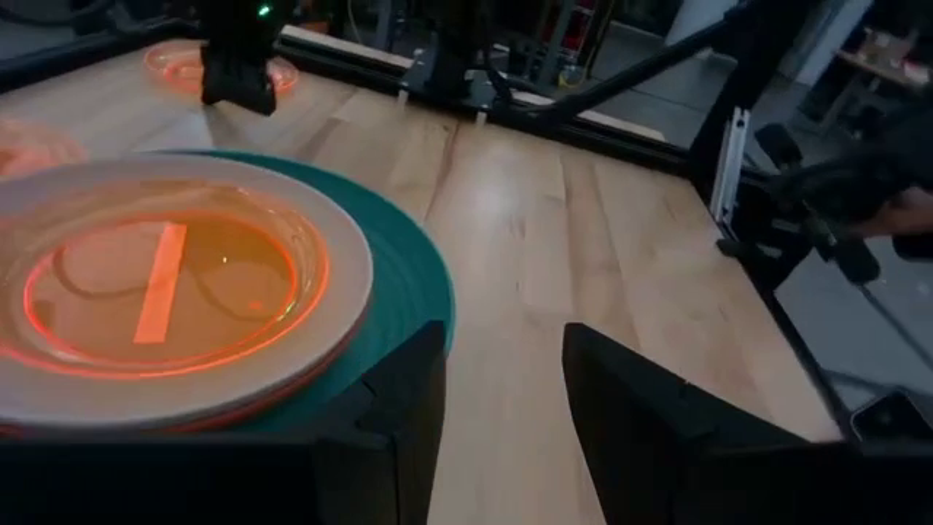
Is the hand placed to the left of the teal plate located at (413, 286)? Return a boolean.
false
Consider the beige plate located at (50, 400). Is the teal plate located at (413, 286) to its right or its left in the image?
right
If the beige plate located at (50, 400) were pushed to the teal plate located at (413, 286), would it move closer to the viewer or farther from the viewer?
farther
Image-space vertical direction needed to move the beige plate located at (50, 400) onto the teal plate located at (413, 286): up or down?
up
